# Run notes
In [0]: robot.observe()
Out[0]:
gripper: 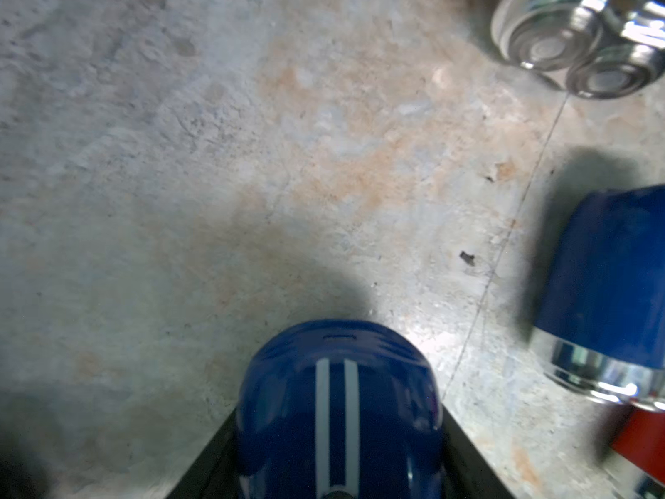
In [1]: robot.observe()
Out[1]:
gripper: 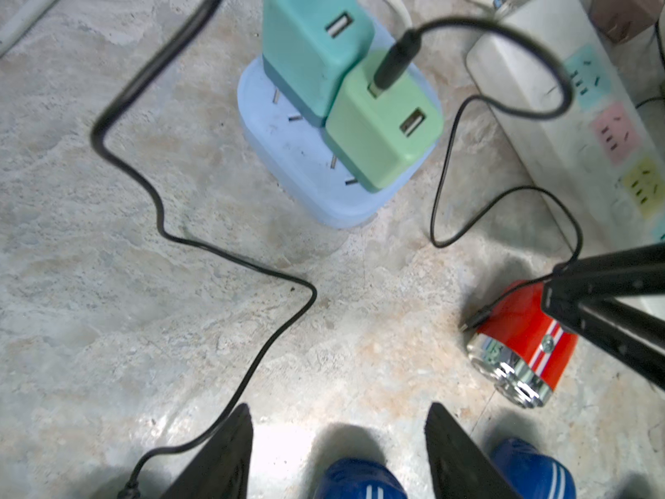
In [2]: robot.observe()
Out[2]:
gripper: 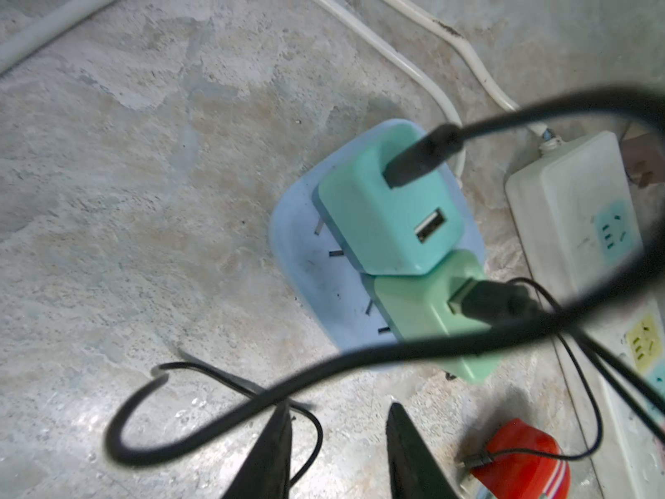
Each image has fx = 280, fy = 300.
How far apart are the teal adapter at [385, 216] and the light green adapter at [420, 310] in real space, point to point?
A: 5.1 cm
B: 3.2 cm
B
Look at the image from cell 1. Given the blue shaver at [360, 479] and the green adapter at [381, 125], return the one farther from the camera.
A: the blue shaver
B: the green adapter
A
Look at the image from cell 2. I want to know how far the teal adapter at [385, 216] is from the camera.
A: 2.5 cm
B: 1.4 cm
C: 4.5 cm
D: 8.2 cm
D
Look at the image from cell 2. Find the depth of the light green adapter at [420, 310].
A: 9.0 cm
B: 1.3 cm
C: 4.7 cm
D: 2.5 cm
A
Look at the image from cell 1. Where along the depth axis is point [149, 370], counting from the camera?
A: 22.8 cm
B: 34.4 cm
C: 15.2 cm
C
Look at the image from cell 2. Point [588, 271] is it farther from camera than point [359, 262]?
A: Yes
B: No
A
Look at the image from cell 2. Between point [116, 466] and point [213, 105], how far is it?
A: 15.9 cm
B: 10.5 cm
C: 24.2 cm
A
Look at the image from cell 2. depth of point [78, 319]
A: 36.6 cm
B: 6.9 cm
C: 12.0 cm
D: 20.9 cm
C
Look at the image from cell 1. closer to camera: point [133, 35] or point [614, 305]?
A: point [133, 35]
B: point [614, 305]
B
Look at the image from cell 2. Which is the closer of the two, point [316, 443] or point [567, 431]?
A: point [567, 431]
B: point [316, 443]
B
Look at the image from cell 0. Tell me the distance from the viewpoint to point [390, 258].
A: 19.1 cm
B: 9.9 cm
B
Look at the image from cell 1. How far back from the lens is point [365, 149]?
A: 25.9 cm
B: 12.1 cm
B
